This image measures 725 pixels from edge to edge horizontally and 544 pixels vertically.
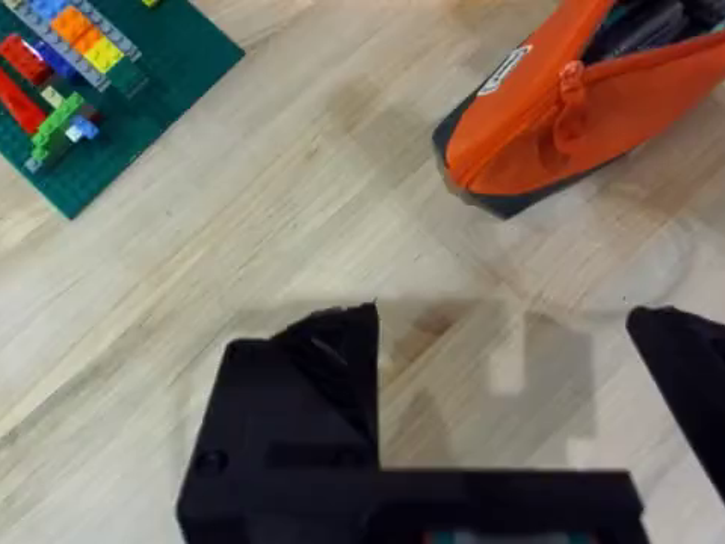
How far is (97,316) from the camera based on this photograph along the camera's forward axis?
0.356 metres

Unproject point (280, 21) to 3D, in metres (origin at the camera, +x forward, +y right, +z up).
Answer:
(0.386, -0.057, 0.174)

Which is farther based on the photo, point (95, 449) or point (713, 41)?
point (95, 449)

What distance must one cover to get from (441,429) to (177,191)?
23.1 centimetres

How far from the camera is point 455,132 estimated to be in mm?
337

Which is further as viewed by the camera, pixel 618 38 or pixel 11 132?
pixel 11 132

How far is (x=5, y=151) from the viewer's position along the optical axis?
1.219ft

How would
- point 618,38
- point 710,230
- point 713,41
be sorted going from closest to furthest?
point 713,41 → point 618,38 → point 710,230

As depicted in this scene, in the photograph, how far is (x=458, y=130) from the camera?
0.335 m

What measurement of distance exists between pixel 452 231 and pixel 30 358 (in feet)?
0.920

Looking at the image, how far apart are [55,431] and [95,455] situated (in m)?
0.030

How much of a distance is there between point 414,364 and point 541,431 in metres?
0.089

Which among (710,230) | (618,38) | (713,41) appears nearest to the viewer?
(713,41)

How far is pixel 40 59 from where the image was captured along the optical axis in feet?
1.172

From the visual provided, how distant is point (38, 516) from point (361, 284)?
0.792 ft

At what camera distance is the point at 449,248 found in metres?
0.359

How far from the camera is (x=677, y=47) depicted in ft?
0.892

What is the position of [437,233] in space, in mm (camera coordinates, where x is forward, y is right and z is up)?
(361, 49, 25)

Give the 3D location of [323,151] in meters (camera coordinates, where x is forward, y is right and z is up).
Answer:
(0.371, -0.026, 0.081)

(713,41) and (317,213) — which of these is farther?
(317,213)

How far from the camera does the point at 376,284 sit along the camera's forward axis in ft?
1.169

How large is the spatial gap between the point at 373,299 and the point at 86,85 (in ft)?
0.786

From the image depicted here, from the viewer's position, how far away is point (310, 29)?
15.15 inches
